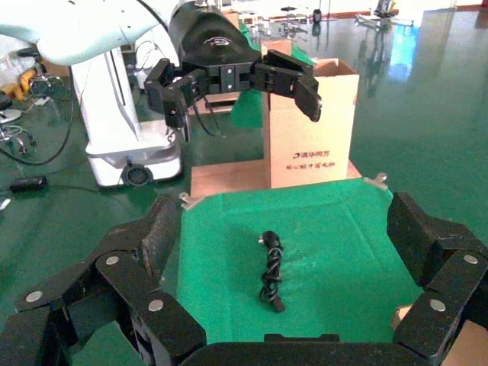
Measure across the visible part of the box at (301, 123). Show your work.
Real size ≈ 41.5 cm
Opposite edges: (264, 123), (352, 123)
Apparent size = 352 - 264 = 88 px
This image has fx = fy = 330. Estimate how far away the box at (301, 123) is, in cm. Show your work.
Distance = focal length × real size / apparent size = 330 × 41.5 / 88 = 155.6 cm
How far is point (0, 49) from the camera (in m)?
3.64
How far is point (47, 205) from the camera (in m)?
2.21
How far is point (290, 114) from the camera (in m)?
1.50
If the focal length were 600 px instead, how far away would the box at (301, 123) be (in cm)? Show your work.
Distance = focal length × real size / apparent size = 600 × 41.5 / 88 = 283.0 cm
